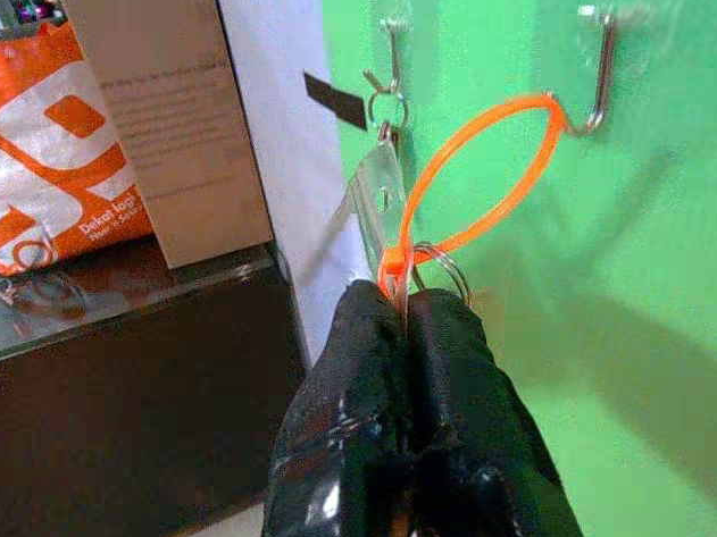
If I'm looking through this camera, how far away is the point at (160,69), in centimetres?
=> 54.9 cm
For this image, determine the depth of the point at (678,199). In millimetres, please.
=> 102 mm
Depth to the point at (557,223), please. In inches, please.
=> 5.4 in
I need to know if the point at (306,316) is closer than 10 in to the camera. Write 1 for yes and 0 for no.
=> 0
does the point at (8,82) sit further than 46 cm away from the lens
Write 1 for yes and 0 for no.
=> 1
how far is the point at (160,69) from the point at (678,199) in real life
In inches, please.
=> 23.2 in
